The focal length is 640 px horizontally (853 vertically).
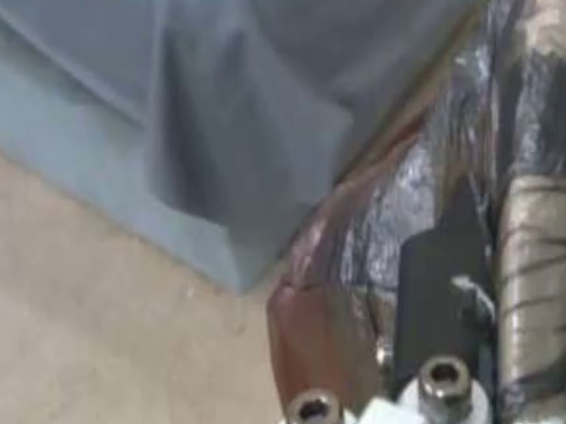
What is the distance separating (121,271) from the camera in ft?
2.435

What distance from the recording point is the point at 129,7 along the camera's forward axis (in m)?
0.508

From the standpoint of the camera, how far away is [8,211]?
2.771 feet

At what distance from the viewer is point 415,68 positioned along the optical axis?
0.747 m

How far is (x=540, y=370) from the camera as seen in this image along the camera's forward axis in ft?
0.300

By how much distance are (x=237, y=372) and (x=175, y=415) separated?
2.44 inches

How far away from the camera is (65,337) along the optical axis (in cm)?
70.4

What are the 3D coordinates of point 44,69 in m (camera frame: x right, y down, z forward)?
(-0.225, -0.103, 0.681)

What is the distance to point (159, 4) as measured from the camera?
48.7 centimetres

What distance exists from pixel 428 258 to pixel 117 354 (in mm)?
594

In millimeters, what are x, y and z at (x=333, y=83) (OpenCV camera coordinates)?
(48, -86, 583)

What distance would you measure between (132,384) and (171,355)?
40 mm

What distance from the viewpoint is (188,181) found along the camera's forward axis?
544mm

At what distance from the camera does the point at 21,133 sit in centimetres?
82.1

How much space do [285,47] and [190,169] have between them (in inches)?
4.20

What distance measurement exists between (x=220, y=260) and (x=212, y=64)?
0.209 meters

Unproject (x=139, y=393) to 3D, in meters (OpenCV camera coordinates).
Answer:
(-0.130, 0.130, 0.638)

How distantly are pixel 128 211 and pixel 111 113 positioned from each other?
0.399 feet
